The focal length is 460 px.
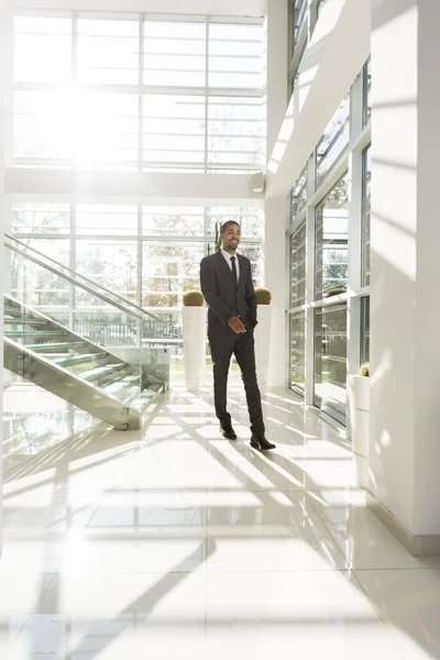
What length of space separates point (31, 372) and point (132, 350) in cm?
93

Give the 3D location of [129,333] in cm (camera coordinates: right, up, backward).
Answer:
(-87, -4, -442)

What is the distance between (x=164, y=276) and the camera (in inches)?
341

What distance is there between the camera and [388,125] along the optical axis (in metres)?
2.19

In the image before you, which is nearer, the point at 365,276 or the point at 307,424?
the point at 365,276

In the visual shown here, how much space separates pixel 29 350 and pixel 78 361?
1.53 ft

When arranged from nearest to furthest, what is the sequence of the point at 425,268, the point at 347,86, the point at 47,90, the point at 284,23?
the point at 425,268, the point at 347,86, the point at 284,23, the point at 47,90

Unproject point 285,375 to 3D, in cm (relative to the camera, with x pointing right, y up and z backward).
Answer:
(105, -73, -739)

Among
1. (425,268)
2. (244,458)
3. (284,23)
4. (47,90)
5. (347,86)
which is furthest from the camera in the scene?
(47,90)

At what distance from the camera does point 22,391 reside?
7027 millimetres

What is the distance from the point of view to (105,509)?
2312mm

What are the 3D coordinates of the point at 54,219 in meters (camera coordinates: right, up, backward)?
(-3.12, 2.09, -8.69)

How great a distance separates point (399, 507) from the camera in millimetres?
1999

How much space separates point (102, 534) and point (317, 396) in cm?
370

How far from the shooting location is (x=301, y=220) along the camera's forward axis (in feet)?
20.3

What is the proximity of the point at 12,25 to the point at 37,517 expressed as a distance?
991 cm

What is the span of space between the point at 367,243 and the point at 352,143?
0.84 meters

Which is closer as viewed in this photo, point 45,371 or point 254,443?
point 254,443

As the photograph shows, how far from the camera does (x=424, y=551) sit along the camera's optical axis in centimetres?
186

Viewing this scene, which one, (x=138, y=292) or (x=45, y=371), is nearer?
(x=45, y=371)

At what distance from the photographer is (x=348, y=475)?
2887 millimetres

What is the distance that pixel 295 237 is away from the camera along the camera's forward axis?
709 cm

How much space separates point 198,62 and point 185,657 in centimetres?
973
